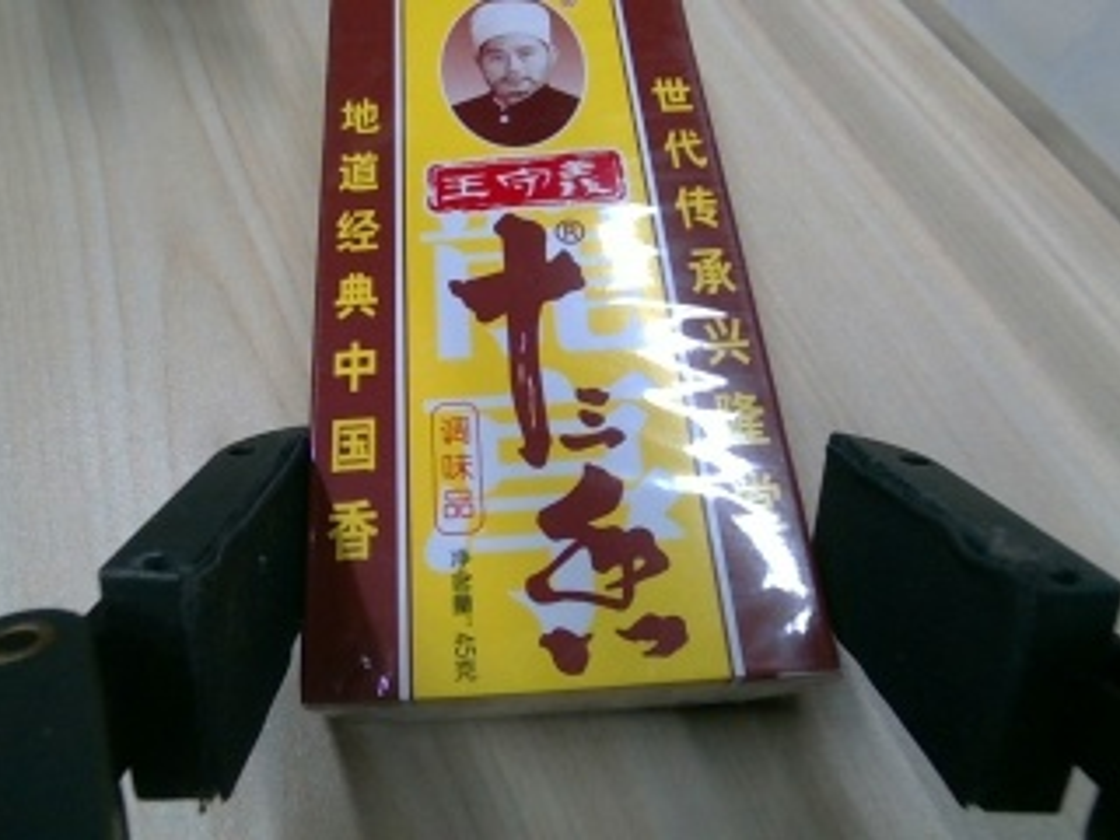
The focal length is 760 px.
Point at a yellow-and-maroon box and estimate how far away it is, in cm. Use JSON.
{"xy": [544, 351], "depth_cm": 9.8}
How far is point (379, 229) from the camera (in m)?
0.105
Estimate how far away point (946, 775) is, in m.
0.068
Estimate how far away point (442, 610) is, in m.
0.087
